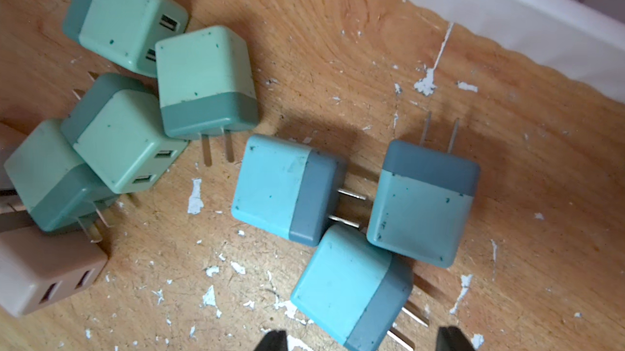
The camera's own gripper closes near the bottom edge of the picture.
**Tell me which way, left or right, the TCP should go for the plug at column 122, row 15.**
left

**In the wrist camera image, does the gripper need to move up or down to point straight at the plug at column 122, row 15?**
up

